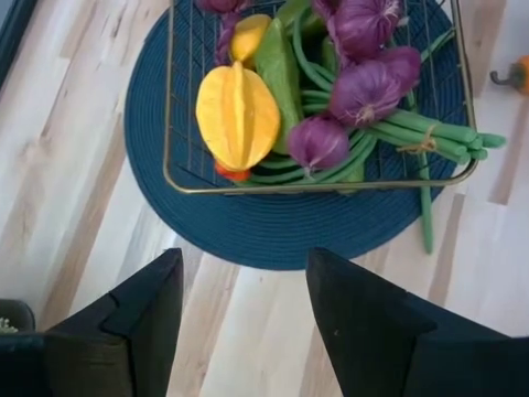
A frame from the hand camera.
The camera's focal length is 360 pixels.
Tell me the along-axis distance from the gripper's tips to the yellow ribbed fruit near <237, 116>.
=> 212 millimeters
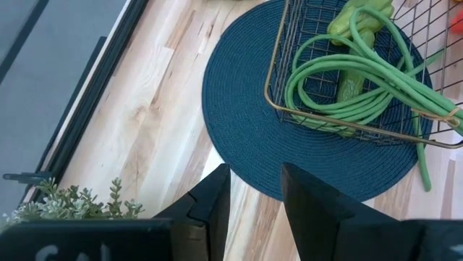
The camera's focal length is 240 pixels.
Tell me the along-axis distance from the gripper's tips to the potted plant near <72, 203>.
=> 86 millimeters
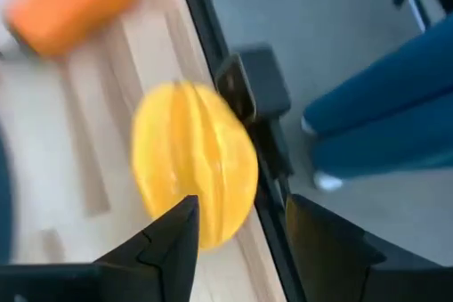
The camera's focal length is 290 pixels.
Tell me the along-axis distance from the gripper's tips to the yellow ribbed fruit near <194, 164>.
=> 49 millimeters
